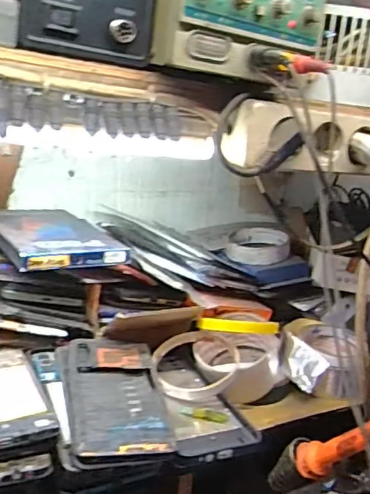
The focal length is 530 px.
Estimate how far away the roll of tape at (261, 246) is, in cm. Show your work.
Opposite edges: (224, 247), (290, 247)
Physical span across the line of sight ~ 8.4 cm
Span in the image = 290 - 224 = 66 px
Distance = focal length * physical span / span in the image = 530 * 8.4 / 66 = 67.5 cm
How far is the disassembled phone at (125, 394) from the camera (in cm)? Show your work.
Opposite edges: (109, 340), (108, 463)
Physical span across the line of sight ~ 10.0 cm
Span in the image = sqrt((109 - 108)**2 + (463 - 340)**2) = 123 px
Distance = focal length * physical span / span in the image = 530 * 10.0 / 123 = 43.1 cm
